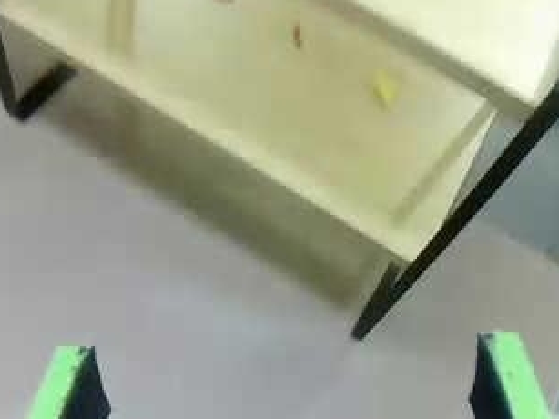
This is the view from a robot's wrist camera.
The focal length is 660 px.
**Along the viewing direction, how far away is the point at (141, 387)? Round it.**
Looks like 54 centimeters.

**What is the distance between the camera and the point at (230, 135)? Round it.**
I'd say 48 centimeters.

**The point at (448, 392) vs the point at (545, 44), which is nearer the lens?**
The point at (545, 44) is in front.

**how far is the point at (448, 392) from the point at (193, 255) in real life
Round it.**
Around 27 centimeters, point to point.

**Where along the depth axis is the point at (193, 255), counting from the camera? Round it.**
61 centimeters or so.

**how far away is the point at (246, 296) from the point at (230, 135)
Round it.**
Around 18 centimeters.

